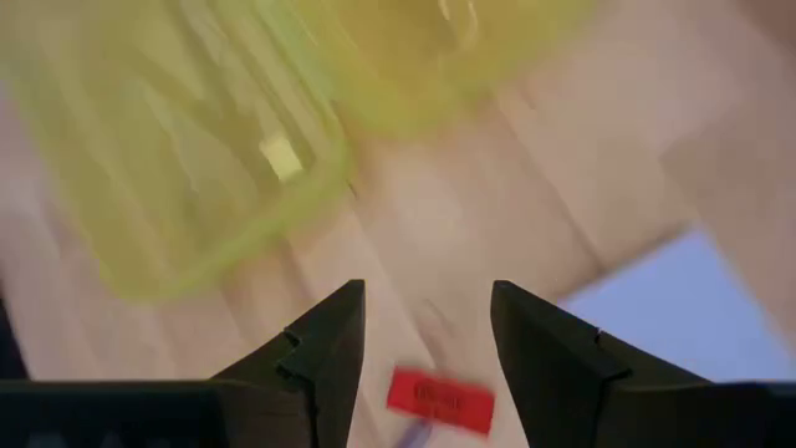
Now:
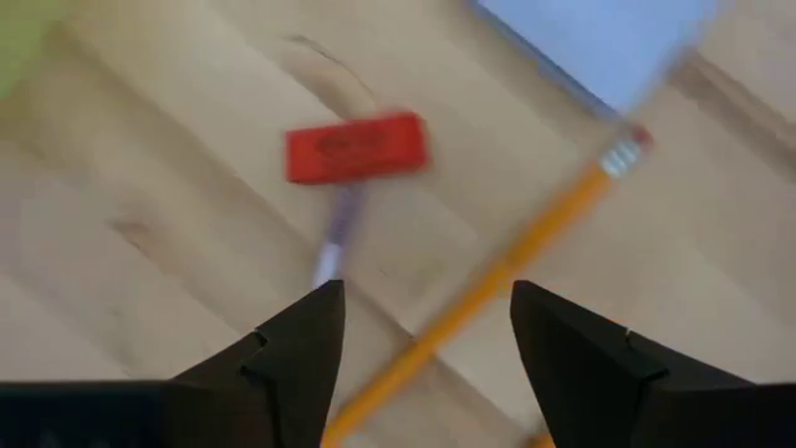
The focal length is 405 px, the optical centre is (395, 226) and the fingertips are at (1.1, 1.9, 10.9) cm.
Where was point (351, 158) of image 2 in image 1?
[434, 408]
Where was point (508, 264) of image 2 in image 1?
out of view
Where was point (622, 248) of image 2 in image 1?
out of view
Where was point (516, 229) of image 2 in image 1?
out of view
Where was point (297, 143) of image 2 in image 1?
[400, 378]
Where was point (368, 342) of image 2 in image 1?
out of view
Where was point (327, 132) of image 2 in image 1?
[424, 379]
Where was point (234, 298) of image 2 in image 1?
out of view
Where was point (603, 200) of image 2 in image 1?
out of view
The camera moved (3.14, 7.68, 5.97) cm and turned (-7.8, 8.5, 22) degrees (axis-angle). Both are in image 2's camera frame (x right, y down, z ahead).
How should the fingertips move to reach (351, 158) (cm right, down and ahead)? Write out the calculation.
In image 1: (434, 408)
Lens distortion: small
With the camera's turn undone = (434, 408) rotated by (7.8, -8.5, -22) degrees = (426, 330)
Parallax in y = 330 - 158 = 172 px
Pixels from centre = 330 - 226 = 104 px
Depth = (focal length * move down - pixels from centre * move ahead) / parallax = (405 * 7.68 - 104 * 5.97) / 172 = (3110.4 - 620.88) / 172 = 2489.52 / 172 = 14.5 cm
Right of the camera = (x - centre x) * depth / focal length = (351 - 395) * 14.5 / 405 = -1.6 cm
Down from the camera = (y - centre y) * depth / focal length = (158 - 226) * 14.5 / 405 = -2.4 cm
From the fingertips = (right, down, depth) - fingertips = (-1.6, -2.4, 14.5) - (1.1, 1.9, 10.9) = (-2.7, -4.3, 3.6) cm
Between the fingers? no
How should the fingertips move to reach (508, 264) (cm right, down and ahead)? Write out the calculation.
In image 1: out of view, so can't triangulate
Estimated depth ≈ 15.3 cm
Right of the camera = (x - centre x) * depth / focal length = (508 - 395) * 15.3 / 405 = 4.3 cm
Down from the camera = (y - centre y) * depth / focal length = (264 - 226) * 15.3 / 405 = 1.4 cm
From the fingertips = (right, down, depth) - fingertips = (4.3, 1.4, 15.3) - (1.1, 1.9, 10.9) = (3.2, -0.5, 4.4) cm
Between the fingers? no
